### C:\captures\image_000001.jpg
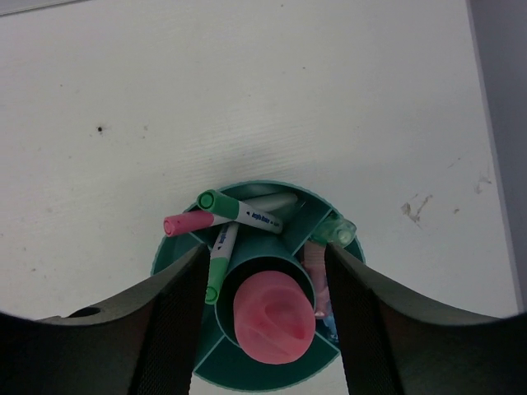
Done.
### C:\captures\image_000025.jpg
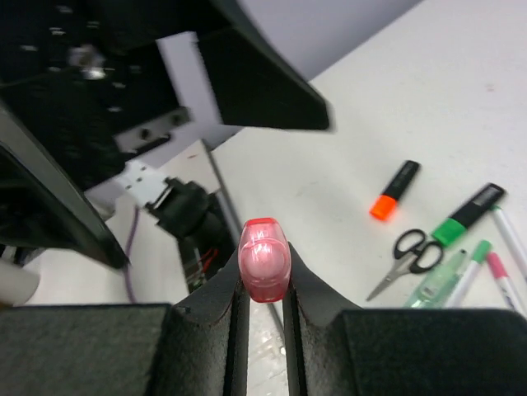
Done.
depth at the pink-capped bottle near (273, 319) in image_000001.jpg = 15.5 centimeters
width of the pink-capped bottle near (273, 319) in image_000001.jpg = 4.1 centimeters
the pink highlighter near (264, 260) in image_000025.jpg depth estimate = 10.7 centimeters
